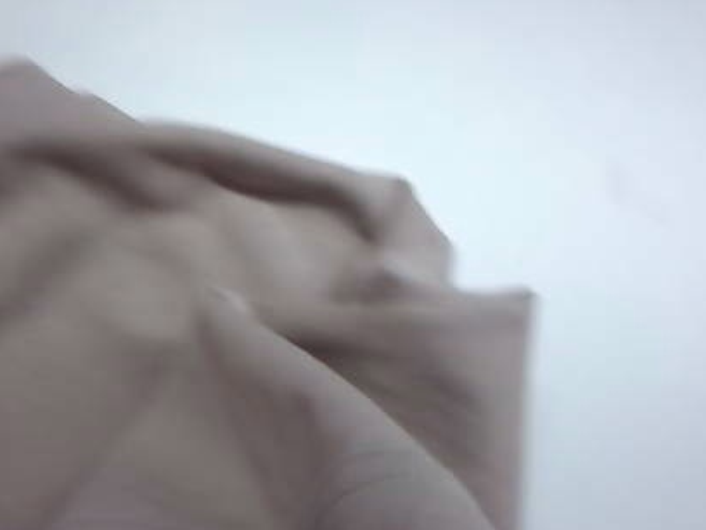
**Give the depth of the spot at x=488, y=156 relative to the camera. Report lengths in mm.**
Approximately 249 millimeters.

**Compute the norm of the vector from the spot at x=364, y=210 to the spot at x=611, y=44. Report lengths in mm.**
I get 99 millimeters.

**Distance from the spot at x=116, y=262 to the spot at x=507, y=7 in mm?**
Best guess: 150 millimeters.

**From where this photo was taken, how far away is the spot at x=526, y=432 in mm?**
I'd estimate 226 millimeters.

